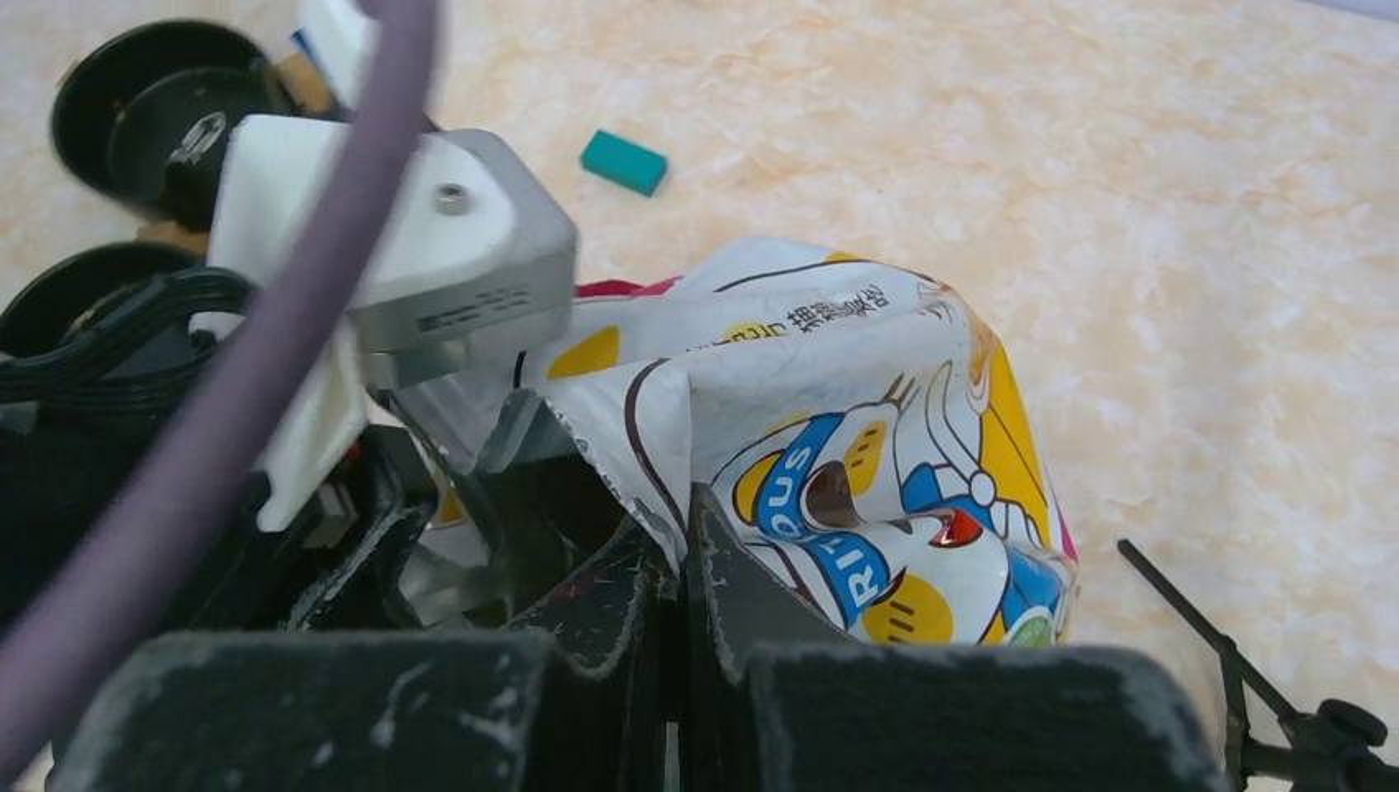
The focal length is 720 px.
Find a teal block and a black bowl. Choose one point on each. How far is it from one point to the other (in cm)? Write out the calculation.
Teal block: pixel (614, 157), depth ≈ 44.5 cm
Black bowl: pixel (157, 94), depth ≈ 44.3 cm
Offset across the image ≈ 29.1 cm
Depth offset = 44.5 - 44.3 = 0.2 cm
Total distance = √(offset across the image² + depth offset²) = √(29.1² + 0.2²) = 29.1 cm
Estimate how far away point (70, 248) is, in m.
0.44
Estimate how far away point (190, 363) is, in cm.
13.4
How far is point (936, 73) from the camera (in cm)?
48.1
